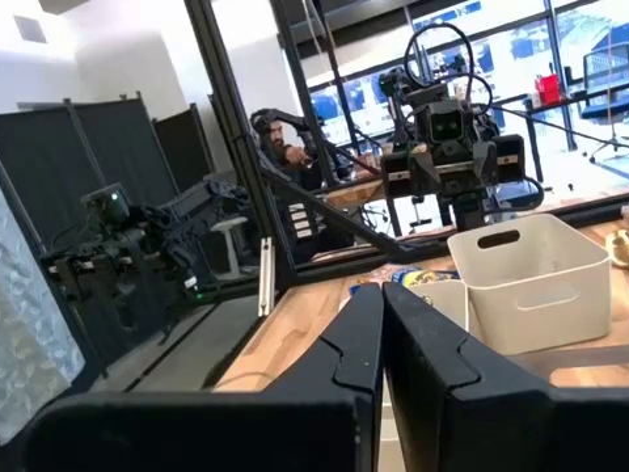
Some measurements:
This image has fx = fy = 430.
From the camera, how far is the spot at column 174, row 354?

about 2.99 m

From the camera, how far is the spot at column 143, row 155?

about 3.67 m

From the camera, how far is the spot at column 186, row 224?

about 0.89 m

